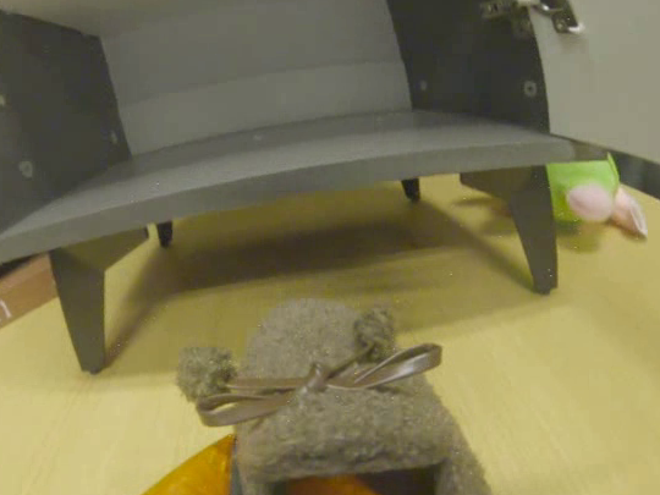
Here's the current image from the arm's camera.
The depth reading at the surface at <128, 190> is 20 cm.
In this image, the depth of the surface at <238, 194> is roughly 17 cm.
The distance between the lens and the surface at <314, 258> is 36 cm.
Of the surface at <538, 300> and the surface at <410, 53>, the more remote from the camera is the surface at <410, 53>.
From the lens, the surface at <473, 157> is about 18 cm away.
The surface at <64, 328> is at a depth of 29 cm.
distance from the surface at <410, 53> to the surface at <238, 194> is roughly 32 cm
